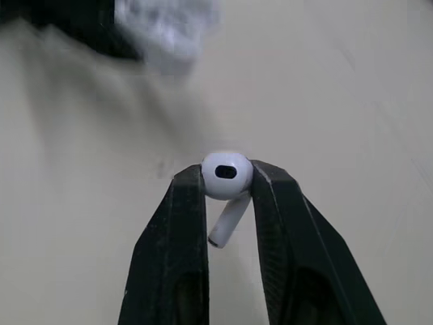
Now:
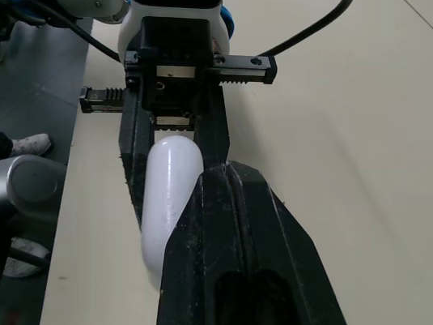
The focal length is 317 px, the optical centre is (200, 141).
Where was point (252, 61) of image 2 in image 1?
moved
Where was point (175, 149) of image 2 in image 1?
moved
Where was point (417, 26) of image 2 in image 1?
out of view
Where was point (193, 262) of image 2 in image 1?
on the gripper
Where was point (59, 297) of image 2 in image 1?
out of view
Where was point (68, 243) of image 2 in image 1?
out of view
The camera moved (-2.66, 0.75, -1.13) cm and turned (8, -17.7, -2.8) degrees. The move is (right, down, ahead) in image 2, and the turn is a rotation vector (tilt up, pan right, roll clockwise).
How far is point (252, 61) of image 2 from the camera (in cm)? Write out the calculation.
Same point in image 1: it moved, so can't triangulate
Depth: about 15.8 cm
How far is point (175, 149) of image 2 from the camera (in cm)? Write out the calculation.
Same point in image 1: it moved, so can't triangulate
Depth: about 10.6 cm
